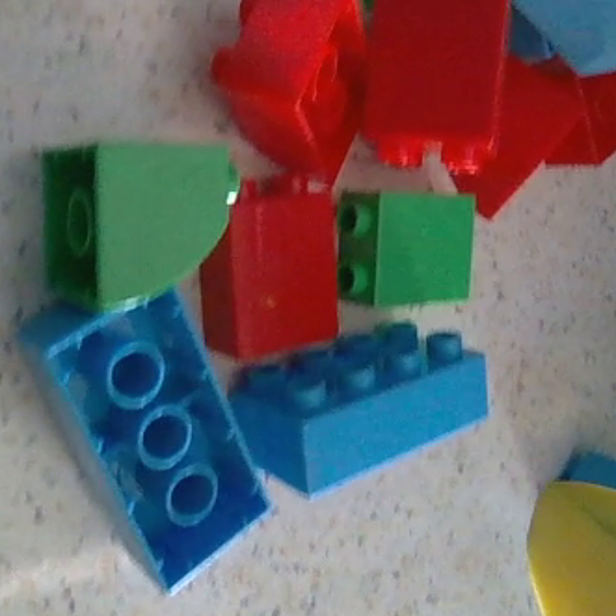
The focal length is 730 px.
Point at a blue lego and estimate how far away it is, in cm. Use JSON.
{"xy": [352, 402], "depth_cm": 17.1}
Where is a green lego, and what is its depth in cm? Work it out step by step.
Position in the image: (406, 244)
Opposite edges: (405, 194), (405, 304)
Size in the image = 304 - 194 = 110 px
Actual size ≈ 3.0 cm
Distance = focal length × actual size / size in the image = 730 × 3.0 / 110 = 19.9 cm
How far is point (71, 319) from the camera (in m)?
0.146
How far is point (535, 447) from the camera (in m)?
0.262
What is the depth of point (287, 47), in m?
0.153
